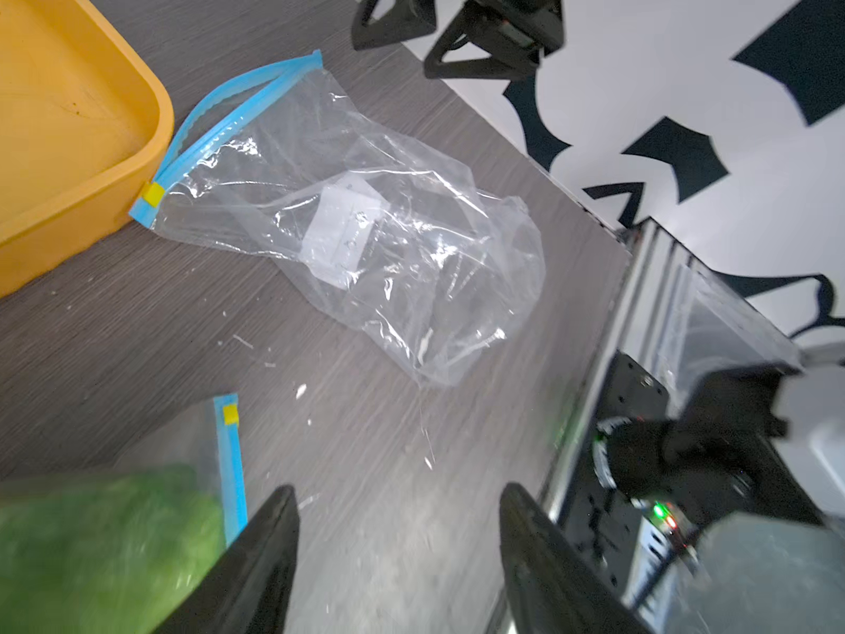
### The blue zip strip at (283, 73) relative to the end effector axis, up/down, as seen from the wrist camera? (Unit: centimeters) Number only. Positive means up.
12.0

### The bag at (297, 183) is to the right of the end effector, true?
No

### Check: the blue zip strip at (283, 73) lies to the left of the end effector?
Yes

### fingertips to the yellow tray at (26, 109), full move in tool frame pls
(Unit: centimeters) Number only. Count right and up and forward as positive.
-26.9, 9.1, 22.9

### gripper cam: up or down to line up with the bag at (297, 183)?
up

### How far forward of the tool tip is the blue zip strip at (283, 73), along the tool axis? (Unit: centimeters) Number only.
33.7

